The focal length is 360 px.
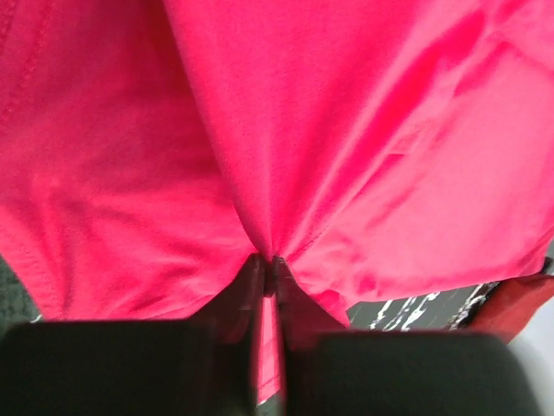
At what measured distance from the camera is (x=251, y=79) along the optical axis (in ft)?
0.488

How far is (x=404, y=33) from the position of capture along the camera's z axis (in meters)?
0.169

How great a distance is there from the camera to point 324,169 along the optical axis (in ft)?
0.584

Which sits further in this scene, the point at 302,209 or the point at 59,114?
the point at 302,209

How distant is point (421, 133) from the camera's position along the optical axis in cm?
22.3

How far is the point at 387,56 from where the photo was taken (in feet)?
0.560

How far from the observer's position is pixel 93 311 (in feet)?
0.546

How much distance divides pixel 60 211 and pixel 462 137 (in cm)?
24.7

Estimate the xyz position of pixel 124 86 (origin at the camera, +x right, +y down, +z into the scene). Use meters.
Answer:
(-0.054, -0.043, 0.127)

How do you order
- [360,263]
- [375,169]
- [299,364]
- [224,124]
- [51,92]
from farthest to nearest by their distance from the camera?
[360,263] > [375,169] > [224,124] > [51,92] > [299,364]

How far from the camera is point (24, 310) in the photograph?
0.510 ft

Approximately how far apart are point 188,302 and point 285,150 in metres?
0.098

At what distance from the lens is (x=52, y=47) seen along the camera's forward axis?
109mm

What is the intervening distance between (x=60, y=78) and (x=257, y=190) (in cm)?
8.3

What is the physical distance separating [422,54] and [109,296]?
7.69 inches

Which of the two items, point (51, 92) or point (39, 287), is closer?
point (51, 92)

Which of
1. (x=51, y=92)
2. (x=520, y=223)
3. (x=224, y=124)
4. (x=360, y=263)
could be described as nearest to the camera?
(x=51, y=92)

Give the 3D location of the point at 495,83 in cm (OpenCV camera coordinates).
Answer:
(14.2, -8.1, 23.3)

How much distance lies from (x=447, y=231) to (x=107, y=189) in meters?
0.285

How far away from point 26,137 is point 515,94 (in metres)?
0.291

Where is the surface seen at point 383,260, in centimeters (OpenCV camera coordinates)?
(8.7, 4.3, 29.1)

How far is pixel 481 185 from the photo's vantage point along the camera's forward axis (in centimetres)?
30.5

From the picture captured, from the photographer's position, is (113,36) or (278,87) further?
(278,87)
